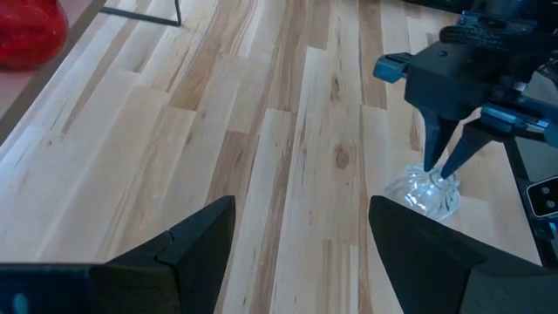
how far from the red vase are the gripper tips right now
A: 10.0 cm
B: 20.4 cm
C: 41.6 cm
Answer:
B
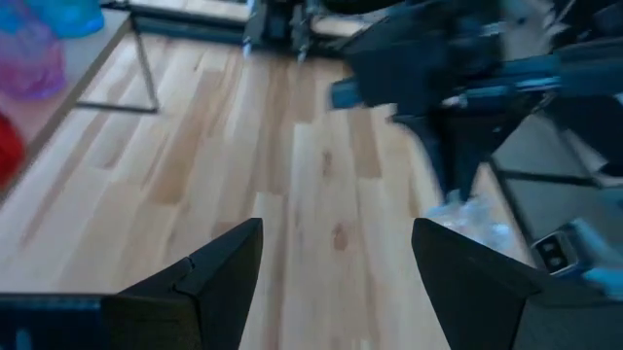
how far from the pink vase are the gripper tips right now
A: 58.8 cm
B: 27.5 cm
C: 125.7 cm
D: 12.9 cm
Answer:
B
